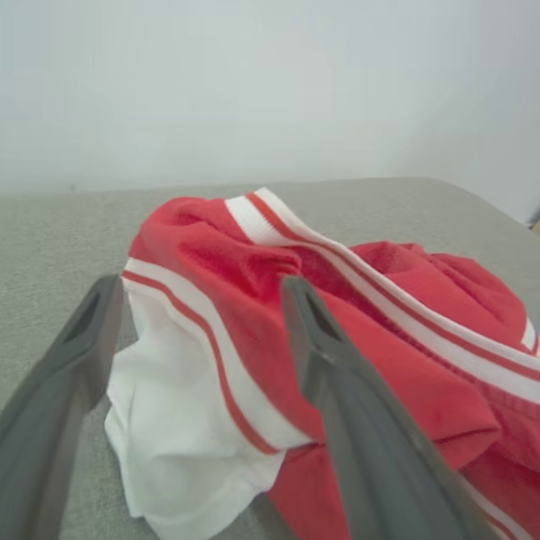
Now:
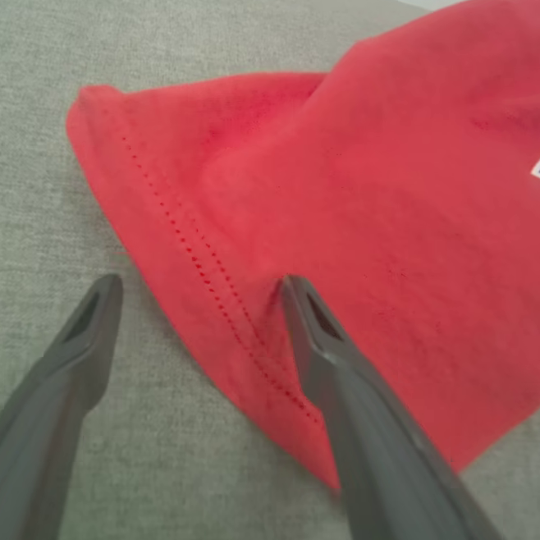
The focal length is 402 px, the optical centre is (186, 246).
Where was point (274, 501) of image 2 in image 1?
out of view
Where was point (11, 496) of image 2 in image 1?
on the gripper
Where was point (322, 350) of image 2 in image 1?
on the gripper
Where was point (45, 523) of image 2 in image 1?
on the gripper
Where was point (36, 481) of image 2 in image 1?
on the gripper
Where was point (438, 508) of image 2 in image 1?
on the gripper
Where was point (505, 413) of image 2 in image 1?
out of view
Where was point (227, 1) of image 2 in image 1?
out of view
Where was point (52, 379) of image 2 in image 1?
on the gripper
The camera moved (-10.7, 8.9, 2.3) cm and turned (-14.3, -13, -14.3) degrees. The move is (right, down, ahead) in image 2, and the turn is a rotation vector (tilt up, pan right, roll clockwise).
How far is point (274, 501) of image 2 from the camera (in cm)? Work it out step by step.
In image 1: out of view, so can't triangulate
Depth by eye ≈ 9.3 cm
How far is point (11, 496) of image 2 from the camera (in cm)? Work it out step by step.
In image 1: it moves with the camera, so can't triangulate
Depth by eye ≈ 5.7 cm
